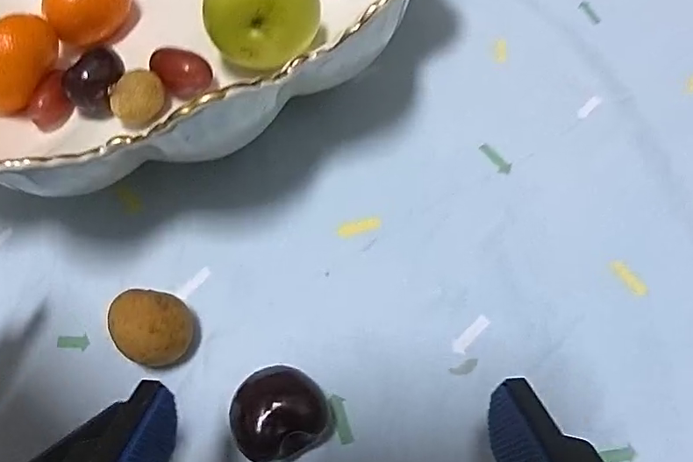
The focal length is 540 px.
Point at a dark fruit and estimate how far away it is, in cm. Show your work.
Position in the image: (277, 408)
Endpoints: (256, 371), (297, 454)
Apparent size = √((297 - 256)² + (454 - 371)²) = 93 px
Actual size ≈ 2.7 cm
Distance = focal length · actual size / apparent size = 540 · 2.7 / 93 = 15.7 cm
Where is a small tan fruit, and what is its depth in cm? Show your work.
Position in the image: (150, 326)
Endpoints: (141, 364), (159, 292)
Apparent size = √((159 - 141)² + (364 - 292)²) = 74 px
Actual size ≈ 2.4 cm
Distance = focal length · actual size / apparent size = 540 · 2.4 / 74 = 17.5 cm
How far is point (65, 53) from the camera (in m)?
0.238
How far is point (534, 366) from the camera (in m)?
0.161
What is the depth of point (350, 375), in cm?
16.7
